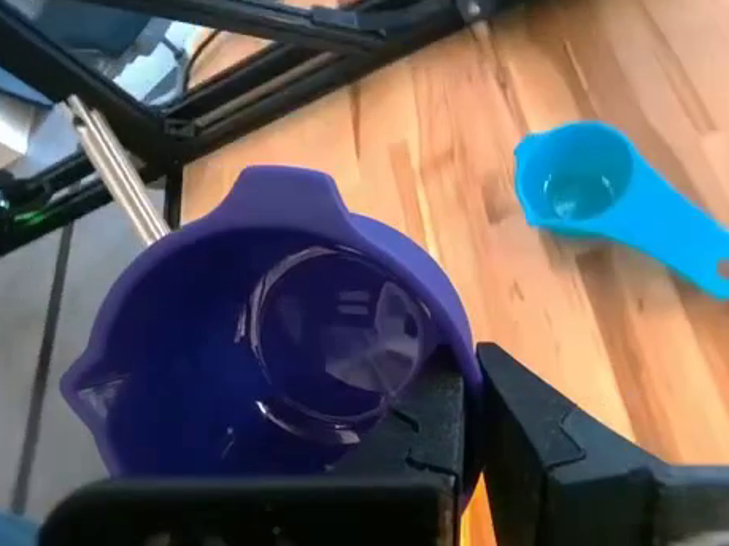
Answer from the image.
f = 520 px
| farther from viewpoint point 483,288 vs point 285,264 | Point 483,288. |
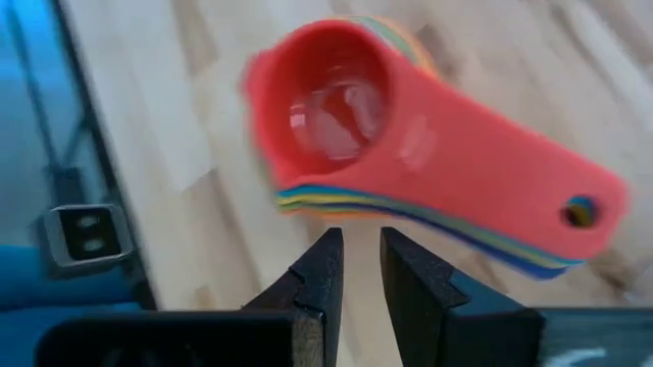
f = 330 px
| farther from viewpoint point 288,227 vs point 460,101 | Point 288,227. |
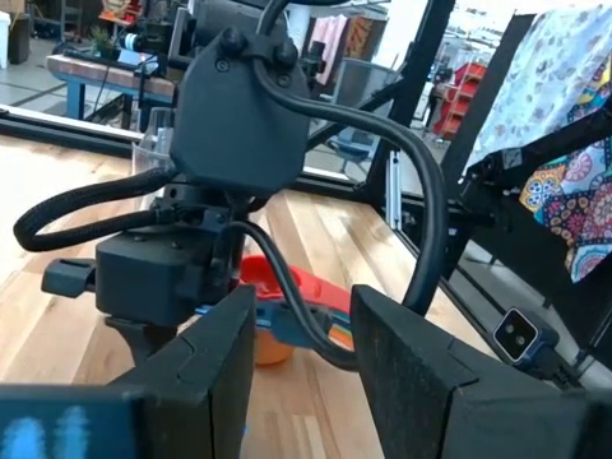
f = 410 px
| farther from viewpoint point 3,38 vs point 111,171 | Point 3,38. |
